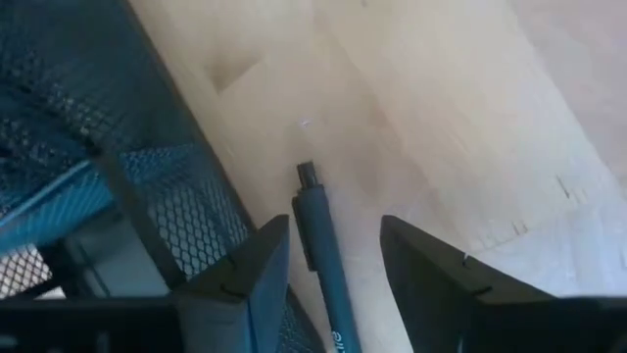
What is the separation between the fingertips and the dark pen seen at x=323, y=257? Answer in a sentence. Right now, the dark pen seen at x=323, y=257 is 1.4 centimetres from the gripper tips.
